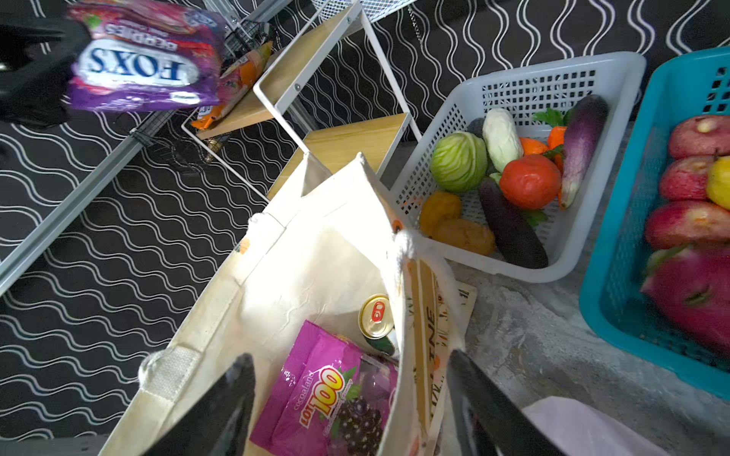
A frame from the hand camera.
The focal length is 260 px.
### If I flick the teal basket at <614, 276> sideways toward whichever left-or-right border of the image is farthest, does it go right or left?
Left.

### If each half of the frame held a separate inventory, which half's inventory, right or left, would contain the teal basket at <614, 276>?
Right.

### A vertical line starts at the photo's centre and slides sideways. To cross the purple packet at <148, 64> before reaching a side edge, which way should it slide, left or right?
Left.

